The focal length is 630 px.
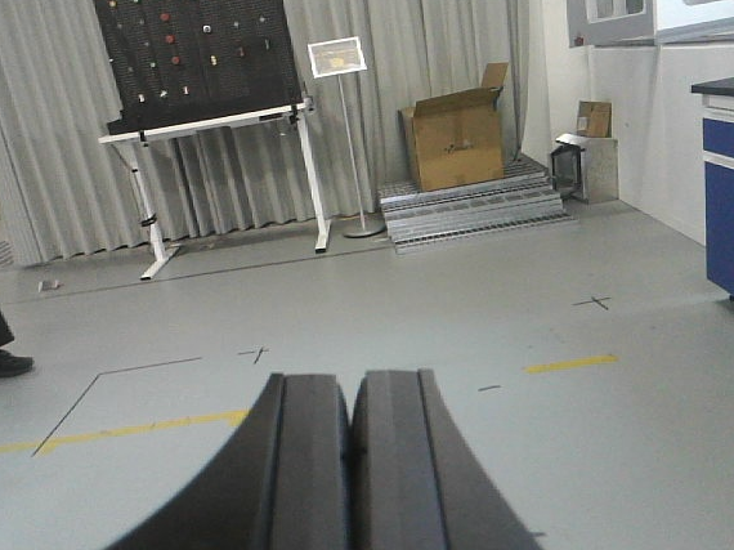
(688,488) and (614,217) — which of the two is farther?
(614,217)

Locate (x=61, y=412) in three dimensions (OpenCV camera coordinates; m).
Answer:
(-1.068, 0.481, 2.233)

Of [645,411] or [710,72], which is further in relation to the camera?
[710,72]

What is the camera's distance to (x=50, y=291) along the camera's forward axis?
3.695m

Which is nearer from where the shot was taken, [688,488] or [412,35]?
[688,488]

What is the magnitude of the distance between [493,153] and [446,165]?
0.902ft

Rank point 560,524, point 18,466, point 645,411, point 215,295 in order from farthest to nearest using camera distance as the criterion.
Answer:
point 215,295 > point 18,466 > point 645,411 > point 560,524

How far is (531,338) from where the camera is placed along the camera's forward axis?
2232 millimetres

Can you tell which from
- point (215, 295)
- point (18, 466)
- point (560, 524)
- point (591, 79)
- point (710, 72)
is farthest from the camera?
point (591, 79)

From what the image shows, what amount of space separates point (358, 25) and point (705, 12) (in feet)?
7.526

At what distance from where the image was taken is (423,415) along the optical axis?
0.102m

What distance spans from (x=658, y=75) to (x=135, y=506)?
2.766 meters

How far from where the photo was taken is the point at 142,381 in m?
2.361

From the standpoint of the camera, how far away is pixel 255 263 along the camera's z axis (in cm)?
357.6

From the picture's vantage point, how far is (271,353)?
2.416 meters

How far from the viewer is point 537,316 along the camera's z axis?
2.384 metres

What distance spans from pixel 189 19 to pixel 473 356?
2294mm

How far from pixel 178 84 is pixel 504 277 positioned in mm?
1971

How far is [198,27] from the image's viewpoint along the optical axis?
3245mm

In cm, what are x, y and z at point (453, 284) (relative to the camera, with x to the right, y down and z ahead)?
(38.2, 4.0, 281.2)

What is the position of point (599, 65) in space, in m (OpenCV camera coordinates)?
(1.311, -1.188, 3.625)

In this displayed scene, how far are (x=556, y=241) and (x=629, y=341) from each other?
3.639 feet

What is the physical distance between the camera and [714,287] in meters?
2.385
